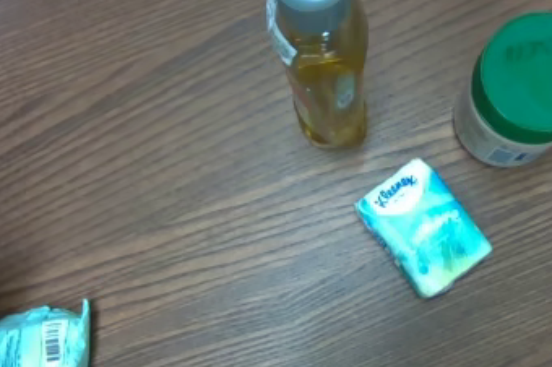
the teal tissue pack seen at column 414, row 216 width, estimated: 51mm
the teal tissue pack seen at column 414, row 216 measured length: 72mm
